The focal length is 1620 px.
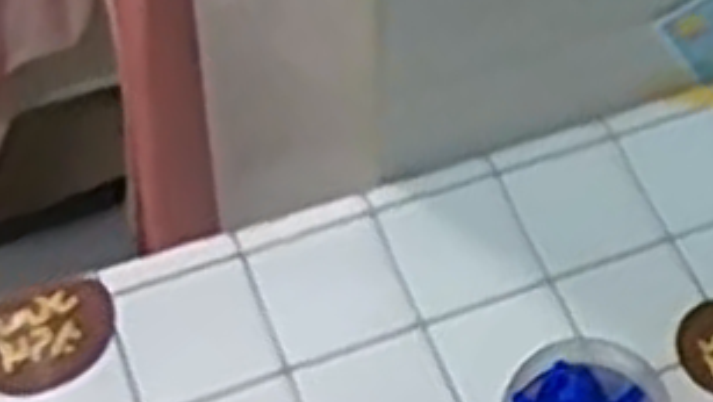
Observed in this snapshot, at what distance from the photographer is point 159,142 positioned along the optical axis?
1018 millimetres

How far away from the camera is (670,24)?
1.956 feet

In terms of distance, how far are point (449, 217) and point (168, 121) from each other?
0.462 meters

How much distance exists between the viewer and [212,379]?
0.548 m

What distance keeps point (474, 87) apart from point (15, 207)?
81.6 centimetres

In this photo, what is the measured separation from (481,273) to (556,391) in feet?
0.285

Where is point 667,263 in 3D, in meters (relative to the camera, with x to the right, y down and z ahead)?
(0.112, 0.023, 0.577)

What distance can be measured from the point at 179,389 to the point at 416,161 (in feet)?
0.398

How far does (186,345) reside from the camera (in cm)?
55.6

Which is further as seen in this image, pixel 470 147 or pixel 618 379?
pixel 470 147

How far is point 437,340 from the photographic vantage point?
1.832 feet

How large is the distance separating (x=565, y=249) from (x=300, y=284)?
95mm

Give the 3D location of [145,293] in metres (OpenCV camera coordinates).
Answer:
(-0.072, 0.031, 0.569)

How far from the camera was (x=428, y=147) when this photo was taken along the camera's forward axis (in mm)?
597

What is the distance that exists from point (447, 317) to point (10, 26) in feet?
2.014

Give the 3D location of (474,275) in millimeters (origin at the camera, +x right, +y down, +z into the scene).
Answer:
(42, 26, 570)

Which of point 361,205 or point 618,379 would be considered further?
point 361,205

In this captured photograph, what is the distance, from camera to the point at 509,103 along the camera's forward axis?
1.968 feet

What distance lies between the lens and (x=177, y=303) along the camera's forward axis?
566 mm

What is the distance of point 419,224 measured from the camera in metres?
0.582
